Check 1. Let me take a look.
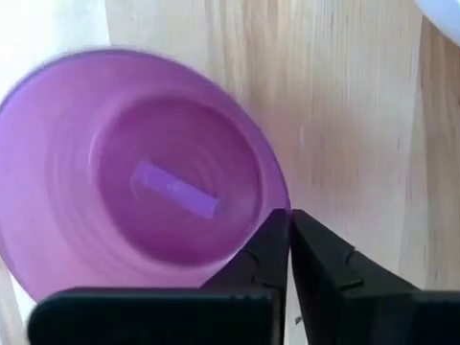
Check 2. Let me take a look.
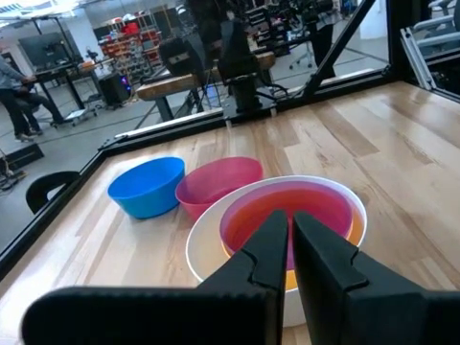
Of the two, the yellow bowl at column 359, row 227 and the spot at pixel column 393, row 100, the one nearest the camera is the yellow bowl at column 359, row 227.
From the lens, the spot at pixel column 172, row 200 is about 493 mm away.
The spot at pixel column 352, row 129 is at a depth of 548 mm.
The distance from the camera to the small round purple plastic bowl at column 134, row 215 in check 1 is 142 mm.
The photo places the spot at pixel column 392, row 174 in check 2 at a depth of 389 mm.
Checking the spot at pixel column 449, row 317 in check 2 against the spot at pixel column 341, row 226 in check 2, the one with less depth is the spot at pixel column 449, row 317 in check 2.
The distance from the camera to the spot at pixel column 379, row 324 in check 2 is 42 mm.
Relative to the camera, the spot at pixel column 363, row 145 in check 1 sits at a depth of 135 mm.
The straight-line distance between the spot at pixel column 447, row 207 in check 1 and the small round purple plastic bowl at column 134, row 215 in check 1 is 141 mm.
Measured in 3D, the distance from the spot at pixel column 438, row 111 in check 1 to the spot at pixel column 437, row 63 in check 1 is 20 mm.
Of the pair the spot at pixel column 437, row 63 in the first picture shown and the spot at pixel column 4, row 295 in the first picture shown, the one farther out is the spot at pixel column 4, row 295 in the first picture shown.
